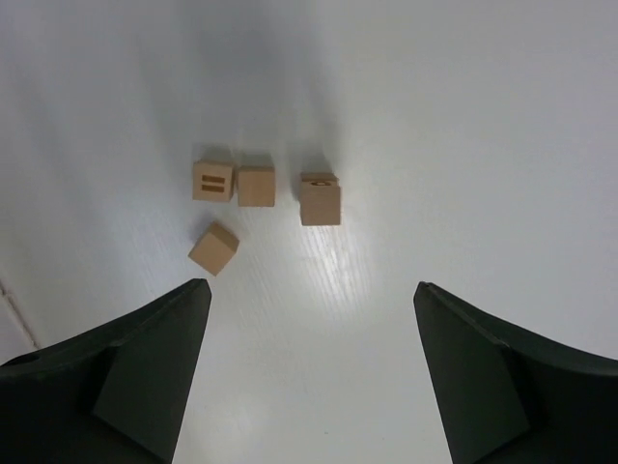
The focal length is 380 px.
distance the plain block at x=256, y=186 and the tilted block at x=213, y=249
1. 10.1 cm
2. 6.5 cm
2.

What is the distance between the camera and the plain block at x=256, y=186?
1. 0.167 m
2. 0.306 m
2.

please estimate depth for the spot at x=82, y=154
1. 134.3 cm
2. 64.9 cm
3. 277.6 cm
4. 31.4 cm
4.

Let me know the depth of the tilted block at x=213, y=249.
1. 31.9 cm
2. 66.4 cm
1.

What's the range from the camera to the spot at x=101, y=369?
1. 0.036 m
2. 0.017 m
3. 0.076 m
3.

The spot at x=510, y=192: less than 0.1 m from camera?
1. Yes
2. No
2.

